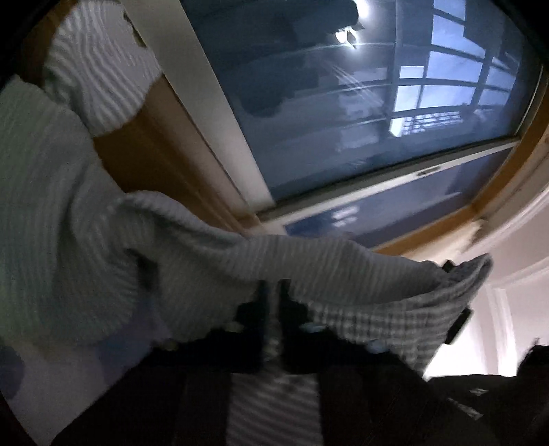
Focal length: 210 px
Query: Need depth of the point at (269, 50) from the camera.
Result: 21.0 centimeters
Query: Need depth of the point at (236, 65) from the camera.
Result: 21.9 centimeters
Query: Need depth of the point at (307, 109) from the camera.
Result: 32.2 centimeters
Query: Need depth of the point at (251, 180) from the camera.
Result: 43.8 centimeters
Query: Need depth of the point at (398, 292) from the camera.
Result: 13.6 centimeters
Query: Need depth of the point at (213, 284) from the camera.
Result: 14.8 centimeters
